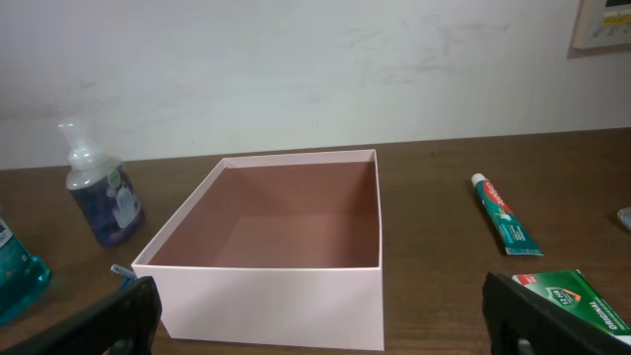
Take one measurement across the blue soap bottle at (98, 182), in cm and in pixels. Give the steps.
Actual size ~ 16.8 cm
Edges: (64, 121), (129, 236)
Size in the image = sqrt((129 - 64)**2 + (236 - 121)**2) = 132 px
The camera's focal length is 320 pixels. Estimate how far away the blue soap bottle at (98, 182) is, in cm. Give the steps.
Distance from the camera = focal length * actual size / size in the image = 320 * 16.8 / 132 = 40.7 cm
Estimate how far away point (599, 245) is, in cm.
32.4
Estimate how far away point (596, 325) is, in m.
0.222
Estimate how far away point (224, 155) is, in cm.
67.3
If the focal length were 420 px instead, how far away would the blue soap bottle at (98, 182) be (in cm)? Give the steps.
Distance from the camera = focal length * actual size / size in the image = 420 * 16.8 / 132 = 53.5 cm
